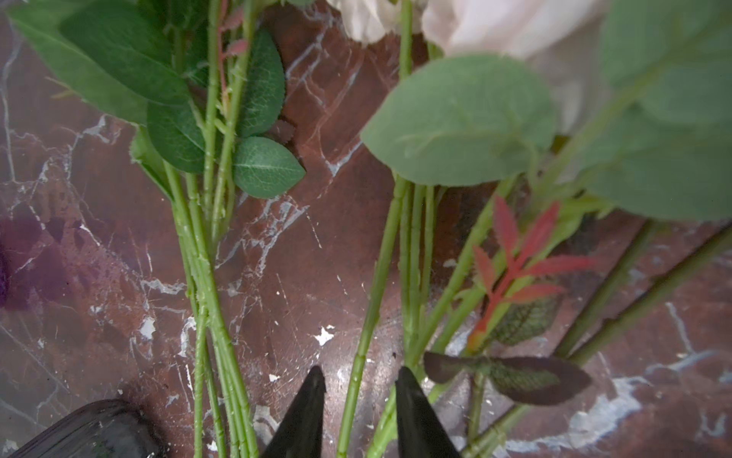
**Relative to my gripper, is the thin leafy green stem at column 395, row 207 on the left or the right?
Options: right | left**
right

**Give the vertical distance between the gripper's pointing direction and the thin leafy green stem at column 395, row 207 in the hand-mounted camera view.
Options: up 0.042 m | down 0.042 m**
up 0.042 m

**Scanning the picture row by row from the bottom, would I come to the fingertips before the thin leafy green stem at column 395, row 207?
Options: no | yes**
yes

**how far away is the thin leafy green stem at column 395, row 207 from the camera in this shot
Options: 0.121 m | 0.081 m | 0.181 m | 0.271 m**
0.121 m

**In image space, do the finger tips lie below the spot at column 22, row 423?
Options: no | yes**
no

